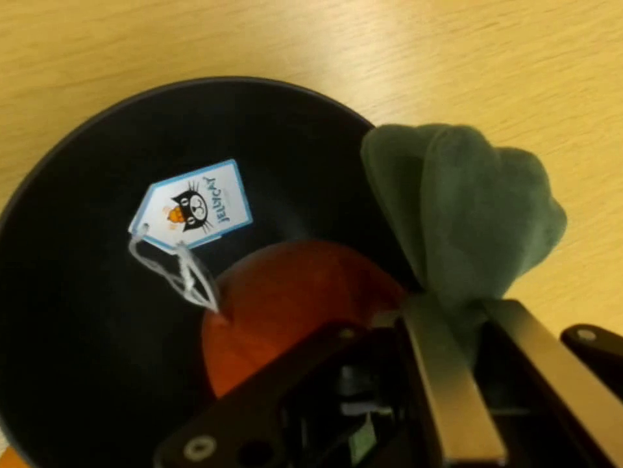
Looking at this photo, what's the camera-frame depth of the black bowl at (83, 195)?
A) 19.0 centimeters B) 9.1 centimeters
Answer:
A
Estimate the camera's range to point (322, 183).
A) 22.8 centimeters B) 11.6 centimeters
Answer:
A
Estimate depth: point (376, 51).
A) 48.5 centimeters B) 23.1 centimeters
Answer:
B
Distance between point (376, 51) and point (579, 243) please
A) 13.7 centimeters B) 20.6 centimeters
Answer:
B
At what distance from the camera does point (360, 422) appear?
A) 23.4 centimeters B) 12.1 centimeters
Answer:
B
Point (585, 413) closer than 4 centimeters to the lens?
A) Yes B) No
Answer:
B
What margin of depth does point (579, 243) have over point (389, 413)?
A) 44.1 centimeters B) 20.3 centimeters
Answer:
B
